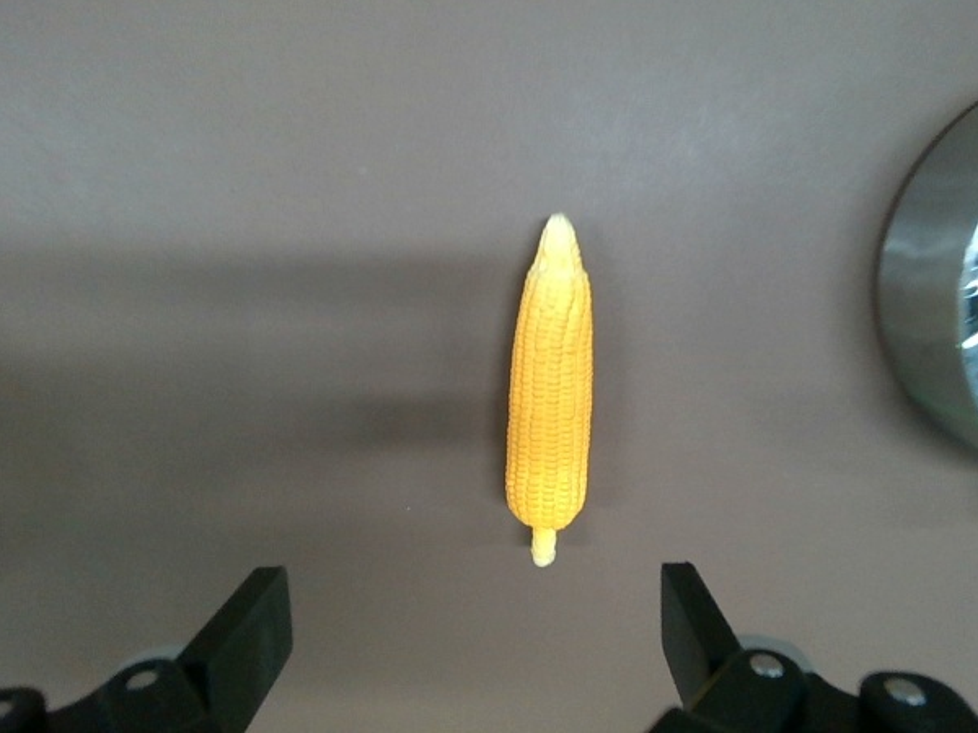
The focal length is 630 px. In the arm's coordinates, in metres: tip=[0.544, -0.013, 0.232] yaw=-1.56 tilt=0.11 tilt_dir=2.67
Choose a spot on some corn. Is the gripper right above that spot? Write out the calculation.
Corn: at (550, 398)
Where the gripper would land: (512, 382)
Offset right in the picture ≈ 0.020 m
Offset up in the picture ≈ -0.005 m
Picture right, in the arm's axes = (cos(yaw), sin(yaw)) = (cos(-1.56), sin(-1.56)) = (0.011, -1.000)
Picture up, in the arm's axes = (-sin(yaw), cos(yaw)) = (1.000, 0.011)
Move = offset right * picture right + offset up * picture up = 0.020 * (0.011, -1.000) + (-0.005) * (1.000, 0.011) = (-0.005, -0.020) m
New position = tip + move = (0.544, -0.013) + (-0.005, -0.020) = (0.539, -0.033) m
Distance to move = sqrt((-0.005)^2 + (-0.020)^2) = 0.021 m
Lined up (within 0.02 m)? 0.021 >= 0.02, so no
